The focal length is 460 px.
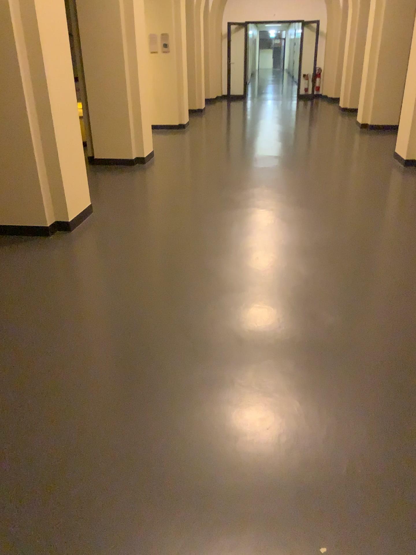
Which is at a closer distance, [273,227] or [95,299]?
[95,299]

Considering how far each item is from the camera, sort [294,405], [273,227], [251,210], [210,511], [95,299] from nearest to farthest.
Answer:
1. [210,511]
2. [294,405]
3. [95,299]
4. [273,227]
5. [251,210]

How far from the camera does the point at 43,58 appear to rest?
3445 mm

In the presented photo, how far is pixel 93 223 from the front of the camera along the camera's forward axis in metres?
4.16

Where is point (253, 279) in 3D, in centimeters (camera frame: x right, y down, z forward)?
(31, 6, 309)

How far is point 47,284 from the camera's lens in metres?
3.07

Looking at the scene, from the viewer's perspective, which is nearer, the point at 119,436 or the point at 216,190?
the point at 119,436

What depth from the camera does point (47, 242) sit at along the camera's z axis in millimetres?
3768

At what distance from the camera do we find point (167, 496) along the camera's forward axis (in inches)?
62.4

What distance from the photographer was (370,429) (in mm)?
1852

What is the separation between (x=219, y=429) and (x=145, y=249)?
197 cm

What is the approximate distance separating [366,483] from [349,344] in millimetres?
867

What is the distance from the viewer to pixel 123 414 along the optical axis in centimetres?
195

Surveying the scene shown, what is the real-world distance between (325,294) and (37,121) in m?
2.56

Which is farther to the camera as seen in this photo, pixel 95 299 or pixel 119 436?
pixel 95 299

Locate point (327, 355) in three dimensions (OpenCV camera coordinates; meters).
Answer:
(0.60, 0.42, 2.31)

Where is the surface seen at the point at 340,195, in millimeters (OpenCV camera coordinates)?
(1381, -792, 4770)

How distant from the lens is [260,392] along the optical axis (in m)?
2.07

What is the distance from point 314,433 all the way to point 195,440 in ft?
1.56

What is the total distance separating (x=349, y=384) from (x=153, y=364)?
927 mm

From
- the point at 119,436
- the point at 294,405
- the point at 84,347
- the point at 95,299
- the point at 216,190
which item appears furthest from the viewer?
the point at 216,190

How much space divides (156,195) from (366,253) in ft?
7.55

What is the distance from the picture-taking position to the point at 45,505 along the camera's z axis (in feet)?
5.13
